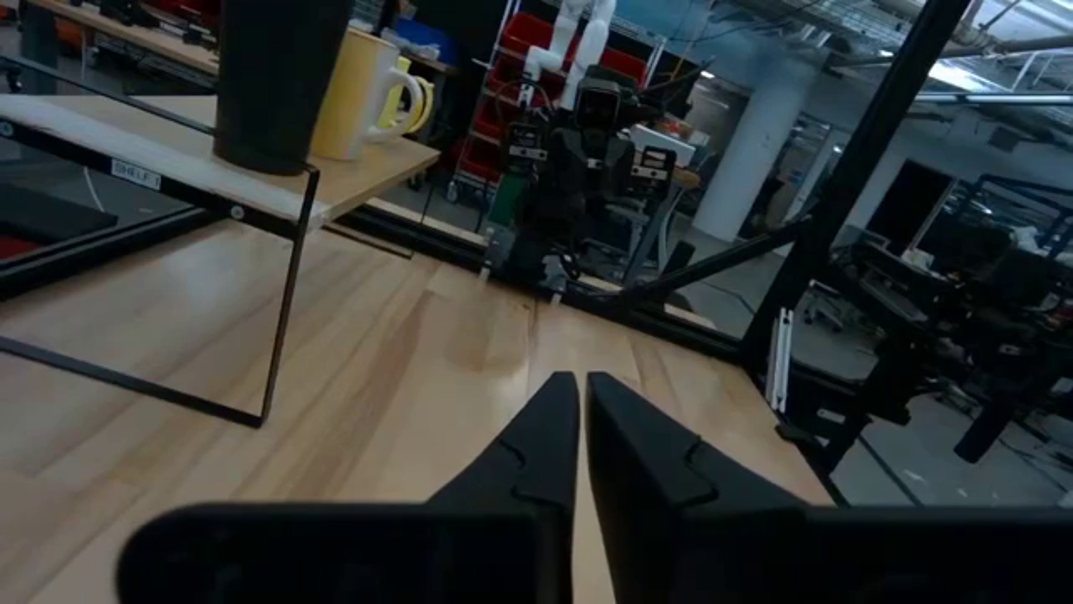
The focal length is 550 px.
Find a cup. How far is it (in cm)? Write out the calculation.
Pixel: (366, 74)
Edges: (355, 158), (392, 45)
Size in the image = √((392 - 355)² + (158 - 45)²) = 119 px
True size ≈ 9.7 cm
Distance from the camera = focal length · true size / size in the image = 550 · 9.7 / 119 = 44.8 cm
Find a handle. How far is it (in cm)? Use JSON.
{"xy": [378, 135], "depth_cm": 46.8}
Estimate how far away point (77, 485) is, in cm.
27.4
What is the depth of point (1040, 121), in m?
4.156
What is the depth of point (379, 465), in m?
0.364
